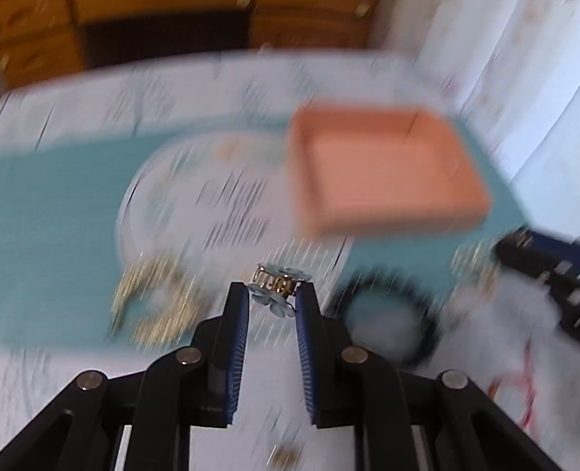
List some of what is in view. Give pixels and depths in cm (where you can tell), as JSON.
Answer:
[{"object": "pink box", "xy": [385, 170], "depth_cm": 33.0}, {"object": "gold ring", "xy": [282, 455]}, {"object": "black bead bracelet", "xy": [388, 316]}, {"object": "gold leaf brooch", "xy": [157, 299], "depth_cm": 23.6}]

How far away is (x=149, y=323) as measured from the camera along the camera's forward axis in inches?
8.87

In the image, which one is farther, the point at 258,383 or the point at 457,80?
the point at 457,80

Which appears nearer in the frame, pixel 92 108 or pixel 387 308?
pixel 387 308

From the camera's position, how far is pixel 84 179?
10.88 inches

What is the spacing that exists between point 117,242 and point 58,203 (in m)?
0.084

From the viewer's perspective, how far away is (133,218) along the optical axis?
26.6 cm

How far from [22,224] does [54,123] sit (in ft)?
0.468

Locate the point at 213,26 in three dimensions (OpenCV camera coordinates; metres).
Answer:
(-0.204, -0.565, 0.751)

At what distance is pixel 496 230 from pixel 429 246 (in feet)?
0.328

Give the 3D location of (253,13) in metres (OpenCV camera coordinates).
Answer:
(-0.091, -0.583, 0.726)

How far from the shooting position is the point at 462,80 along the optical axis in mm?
584

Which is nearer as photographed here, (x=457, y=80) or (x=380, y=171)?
(x=380, y=171)

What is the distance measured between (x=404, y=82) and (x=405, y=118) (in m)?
0.146

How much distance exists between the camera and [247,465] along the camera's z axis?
188 mm

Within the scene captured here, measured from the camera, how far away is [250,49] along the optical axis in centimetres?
83.3

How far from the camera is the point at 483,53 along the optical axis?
474 mm

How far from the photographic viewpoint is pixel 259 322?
0.240 meters
